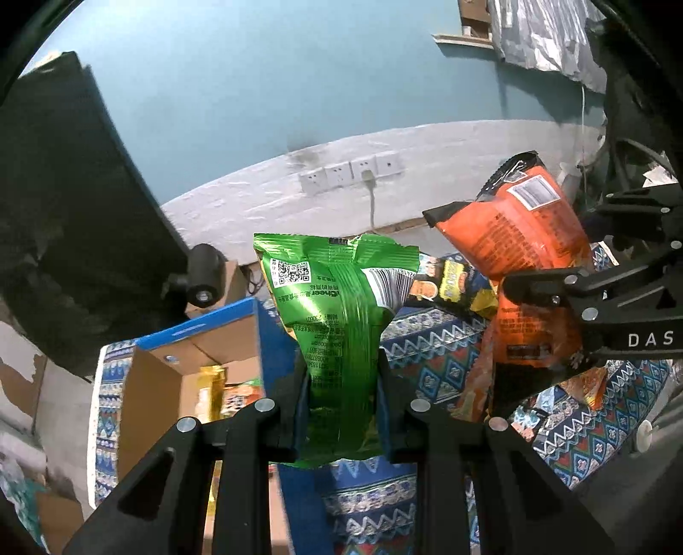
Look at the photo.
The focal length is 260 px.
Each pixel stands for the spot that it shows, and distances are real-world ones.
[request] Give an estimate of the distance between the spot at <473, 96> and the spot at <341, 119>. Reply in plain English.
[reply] It's about 46.6 cm.
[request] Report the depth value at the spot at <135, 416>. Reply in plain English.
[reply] That's 23.9 cm.
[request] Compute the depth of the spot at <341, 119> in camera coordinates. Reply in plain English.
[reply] Maybe 66.3 cm.
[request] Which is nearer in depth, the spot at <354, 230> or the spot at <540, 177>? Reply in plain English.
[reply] The spot at <540, 177> is closer to the camera.
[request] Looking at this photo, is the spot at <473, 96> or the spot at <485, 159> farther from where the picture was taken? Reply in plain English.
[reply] The spot at <485, 159>, it's more distant.
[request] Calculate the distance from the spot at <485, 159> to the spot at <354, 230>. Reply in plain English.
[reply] Roughly 60.6 cm in a straight line.
